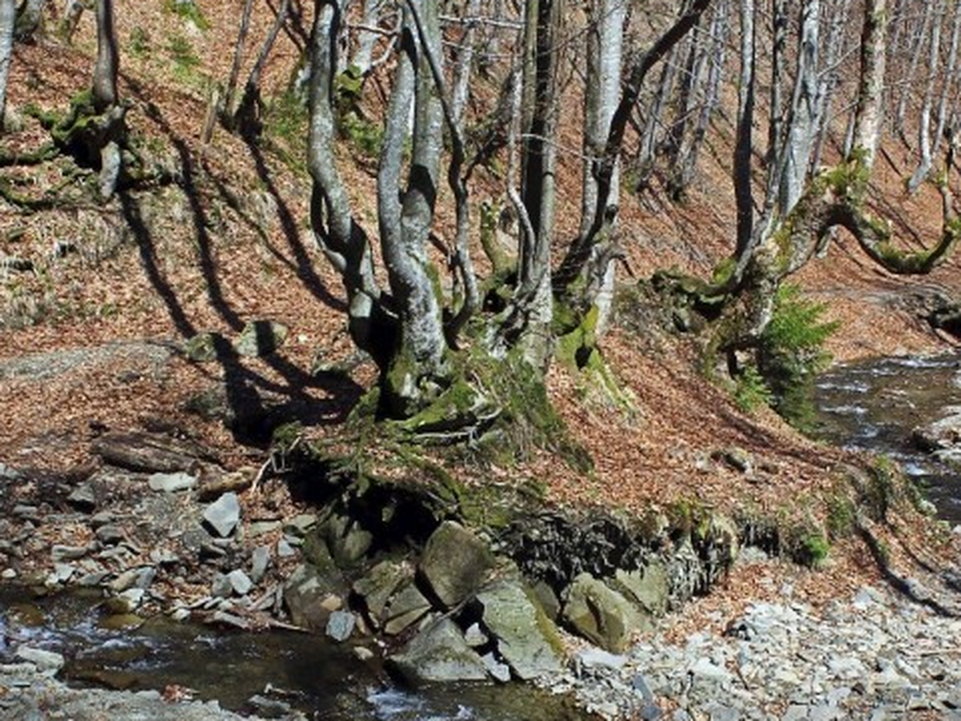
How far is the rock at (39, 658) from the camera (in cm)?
849.2
